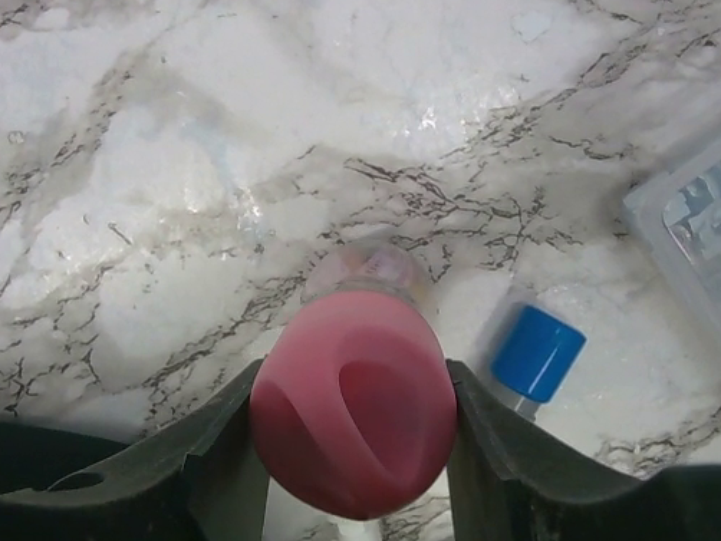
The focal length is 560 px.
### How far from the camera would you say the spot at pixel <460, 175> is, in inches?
Along the camera's viewing axis, the spot at pixel <460, 175> is 8.8 in out.

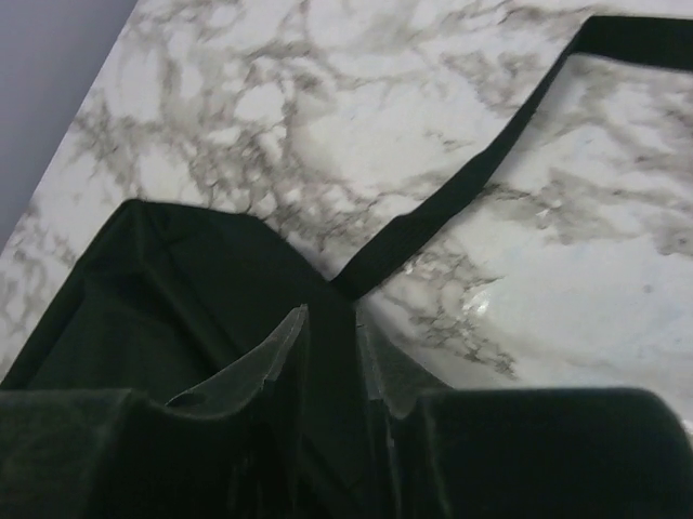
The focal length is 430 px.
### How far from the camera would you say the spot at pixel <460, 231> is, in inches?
Along the camera's viewing axis, the spot at pixel <460, 231> is 10.4 in out.

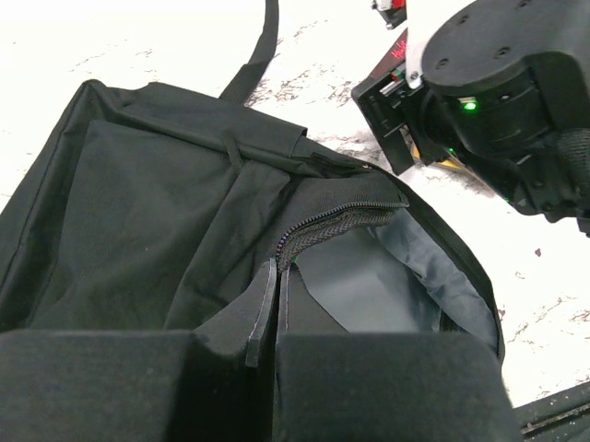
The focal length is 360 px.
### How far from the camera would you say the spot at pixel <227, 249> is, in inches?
Along the camera's viewing axis, the spot at pixel <227, 249> is 13.4 in out.

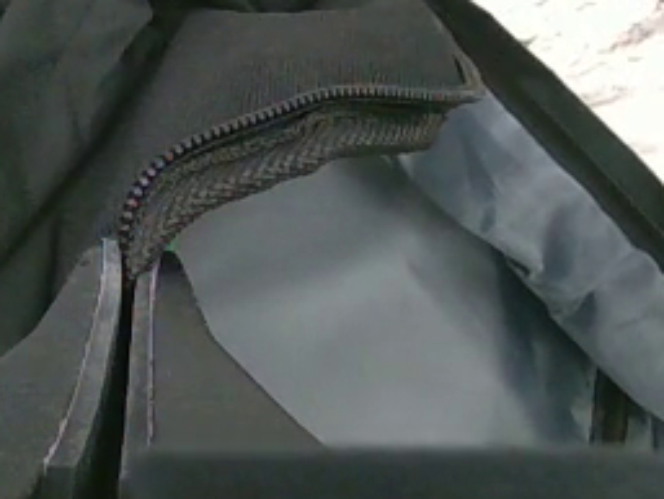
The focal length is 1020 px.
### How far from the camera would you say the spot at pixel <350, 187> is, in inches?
Along the camera's viewing axis, the spot at pixel <350, 187> is 14.3 in out.

